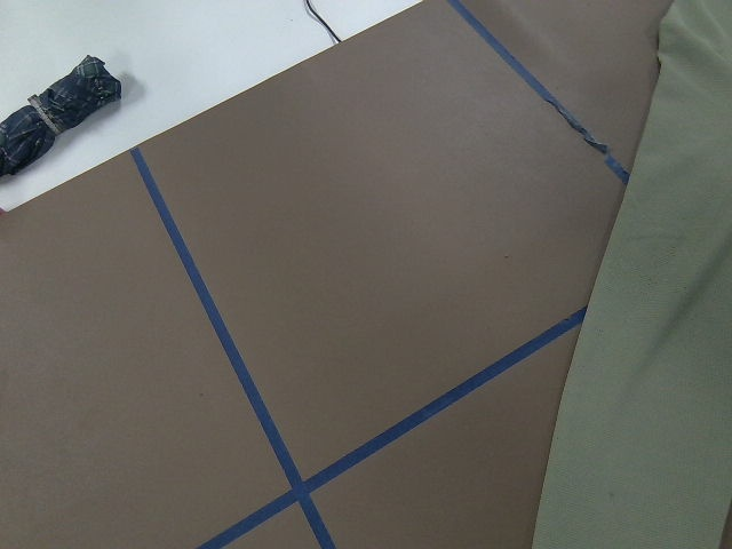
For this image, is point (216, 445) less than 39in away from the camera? yep
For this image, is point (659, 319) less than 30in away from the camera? yep
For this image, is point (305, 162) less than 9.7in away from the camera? nope
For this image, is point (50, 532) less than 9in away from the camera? nope
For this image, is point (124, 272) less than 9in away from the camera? nope
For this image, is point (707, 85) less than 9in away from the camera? nope
